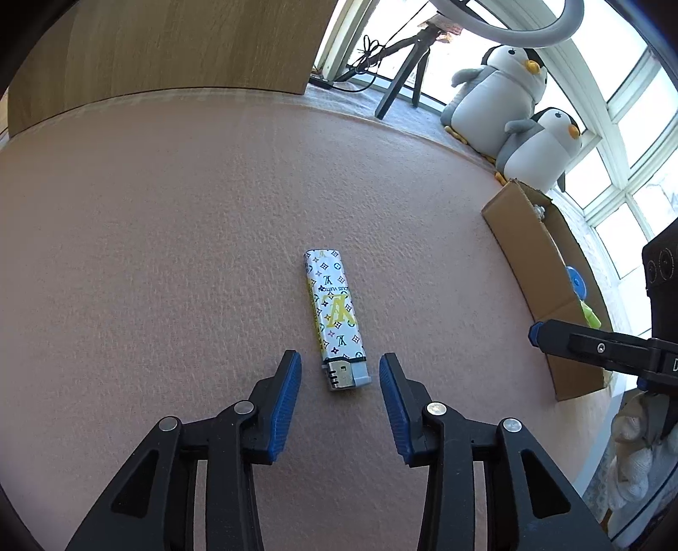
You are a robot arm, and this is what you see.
- point (146, 423) or point (189, 210) in front: point (146, 423)
- less depth (point (505, 219) vs point (147, 139)): point (147, 139)
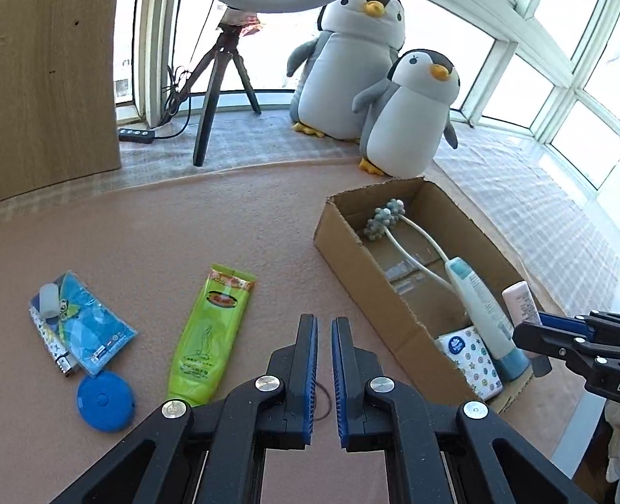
- point (223, 343) or point (82, 213) in front: point (223, 343)
- less depth (point (564, 217) vs point (237, 222)): point (237, 222)
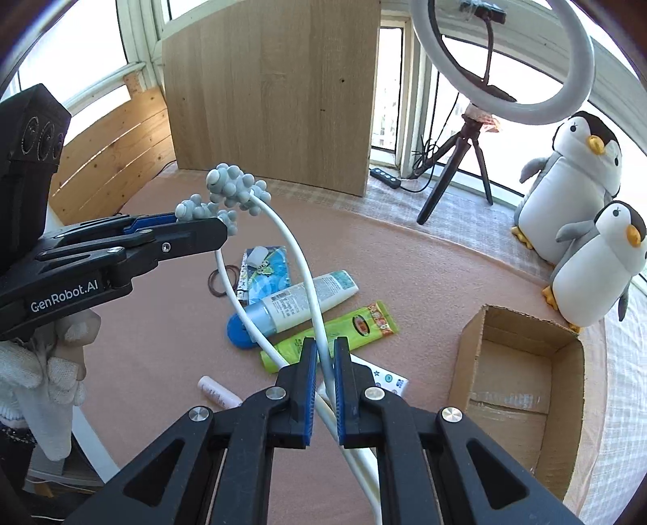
- point (189, 246) or point (299, 242) in front: point (189, 246)
- less depth (point (427, 444) vs point (336, 252)): point (427, 444)
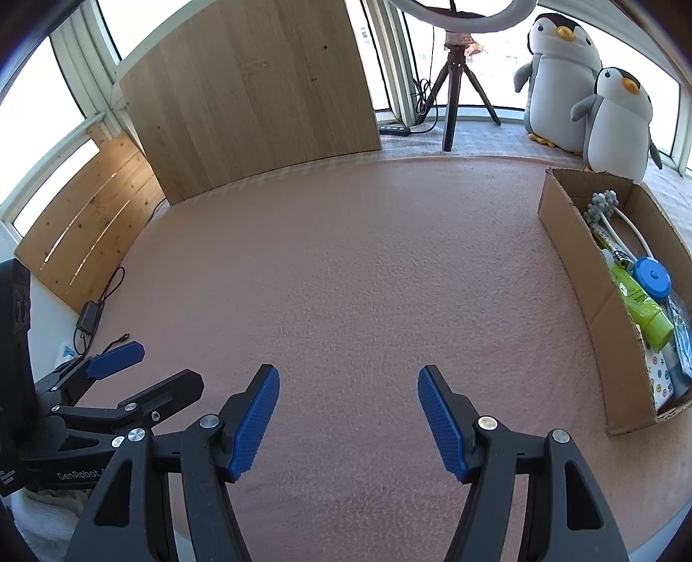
- point (517, 234) or point (555, 221) in front: point (555, 221)
- less depth (point (482, 130) vs point (428, 458)): point (428, 458)
